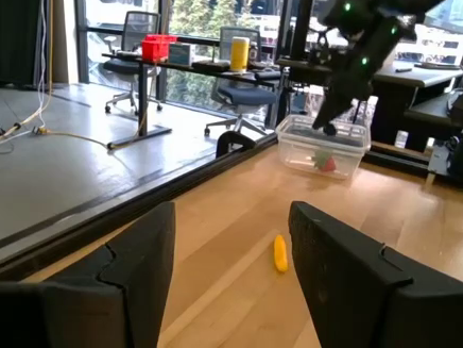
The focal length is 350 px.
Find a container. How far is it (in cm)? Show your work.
Position in the image: (316, 152)
Edge pixels: (279, 138), (363, 154)
Size in pixels = sqrt((363 - 279)^2 + (154 - 138)^2) = 86 px
Actual size ≈ 14.5 cm
Depth = focal length * actual size / size in pixels = 350 * 14.5 / 86 = 59.0 cm
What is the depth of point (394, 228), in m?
0.484
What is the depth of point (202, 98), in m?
4.096
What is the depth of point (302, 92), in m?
1.212
